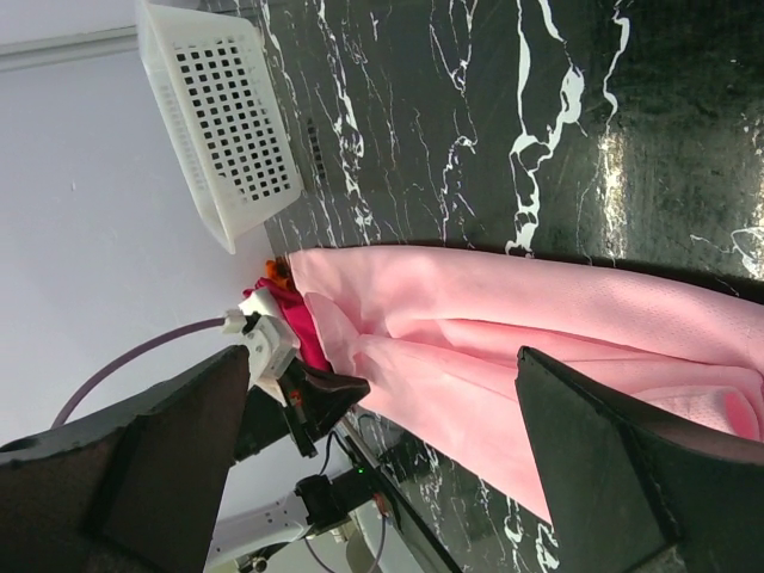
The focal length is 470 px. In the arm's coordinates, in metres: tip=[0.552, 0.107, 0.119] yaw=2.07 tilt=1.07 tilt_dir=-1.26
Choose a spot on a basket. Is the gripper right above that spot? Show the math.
Basket: at (203, 59)
Going straight down, the gripper lands at: (616, 252)
Error right in the image: about -0.430 m
Error up in the image: about -0.009 m (as if seen from straight overhead; perspective puts the point's pixel above the landing spot)
Image right, in the arm's axes = (cos(yaw), sin(yaw)) = (cos(2.07), sin(2.07)) = (-0.479, 0.878)
Image up, in the arm's axes = (-sin(yaw), cos(yaw)) = (-0.878, -0.479)
Move = error right * image right + error up * image up = -0.430 * (-0.479, 0.878) + (-0.009) * (-0.878, -0.479) = (0.214, -0.373) m
Goal = tip + move = (0.552, 0.107) + (0.214, -0.373) = (0.766, -0.266) m
Length of the move = sqrt(0.214^2 + (-0.373)^2) = 0.430 m
Lined up (within 0.02 m)? 0.430 >= 0.02, so no
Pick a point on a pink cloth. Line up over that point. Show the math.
Pink cloth: at (427, 346)
Going straight down, the gripper lands at: (616, 252)
Error right in the image: about -0.108 m
Error up in the image: about -0.150 m
Image right, in the arm's axes = (cos(yaw), sin(yaw)) = (cos(2.07), sin(2.07)) = (-0.479, 0.878)
Image up, in the arm's axes = (-sin(yaw), cos(yaw)) = (-0.878, -0.479)
Move = error right * image right + error up * image up = -0.108 * (-0.479, 0.878) + (-0.150) * (-0.878, -0.479) = (0.183, -0.023) m
Goal = tip + move = (0.552, 0.107) + (0.183, -0.023) = (0.735, 0.084) m
Length of the move = sqrt(0.183^2 + (-0.023)^2) = 0.184 m
Lined up before the move (within 0.02 m)? 0.184 >= 0.02, so no
